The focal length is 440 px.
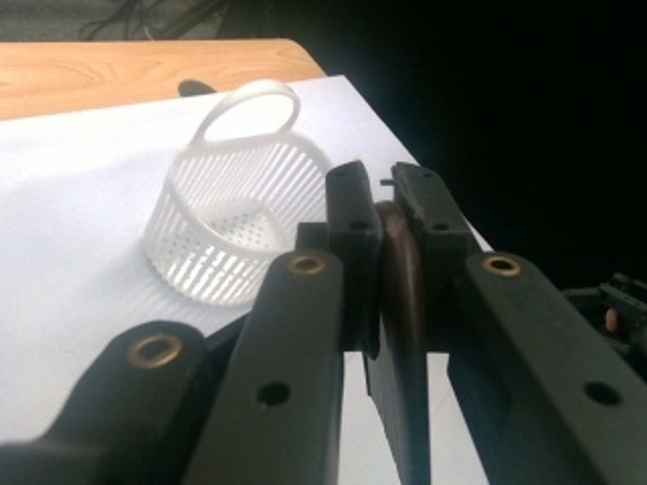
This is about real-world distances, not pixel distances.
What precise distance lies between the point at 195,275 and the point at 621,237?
112.8cm

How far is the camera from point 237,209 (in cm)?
39.5

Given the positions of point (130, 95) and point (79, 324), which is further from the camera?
point (130, 95)

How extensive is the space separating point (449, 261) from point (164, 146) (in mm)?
366

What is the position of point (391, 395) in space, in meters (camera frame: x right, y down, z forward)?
(0.015, 0.033, 0.095)

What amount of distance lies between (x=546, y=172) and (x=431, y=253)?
115.1 cm

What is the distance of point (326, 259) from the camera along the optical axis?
84 millimetres

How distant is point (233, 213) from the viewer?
39.3 centimetres

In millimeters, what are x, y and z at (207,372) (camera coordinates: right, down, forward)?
(-17, 19, 64)

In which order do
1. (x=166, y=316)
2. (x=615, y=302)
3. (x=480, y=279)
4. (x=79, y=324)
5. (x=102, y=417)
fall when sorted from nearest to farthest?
(x=102, y=417)
(x=480, y=279)
(x=79, y=324)
(x=166, y=316)
(x=615, y=302)

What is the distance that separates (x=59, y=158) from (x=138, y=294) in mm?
123

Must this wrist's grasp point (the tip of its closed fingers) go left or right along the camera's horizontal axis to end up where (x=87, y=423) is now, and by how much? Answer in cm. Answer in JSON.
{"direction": "left", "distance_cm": 3.9}

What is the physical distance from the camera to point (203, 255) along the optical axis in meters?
0.283

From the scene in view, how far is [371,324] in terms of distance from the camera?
9.5 centimetres

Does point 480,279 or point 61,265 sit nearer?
point 480,279

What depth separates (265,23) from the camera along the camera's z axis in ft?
4.476

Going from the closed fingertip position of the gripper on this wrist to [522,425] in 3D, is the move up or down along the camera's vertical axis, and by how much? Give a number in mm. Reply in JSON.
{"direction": "down", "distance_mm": 30}

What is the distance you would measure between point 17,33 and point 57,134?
1.242 m

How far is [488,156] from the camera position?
3.752ft

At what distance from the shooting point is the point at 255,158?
35.0 centimetres

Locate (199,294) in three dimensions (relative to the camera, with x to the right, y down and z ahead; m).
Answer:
(-0.089, 0.037, 0.321)

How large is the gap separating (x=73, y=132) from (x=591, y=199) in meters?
1.111

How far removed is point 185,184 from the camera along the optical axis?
321 mm

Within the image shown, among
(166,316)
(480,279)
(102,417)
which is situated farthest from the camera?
(166,316)

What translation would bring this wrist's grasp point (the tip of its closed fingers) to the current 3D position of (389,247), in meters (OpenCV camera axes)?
(0.002, 0.006, -0.017)

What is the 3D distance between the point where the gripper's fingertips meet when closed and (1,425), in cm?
24.3

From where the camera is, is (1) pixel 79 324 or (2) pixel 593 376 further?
(1) pixel 79 324
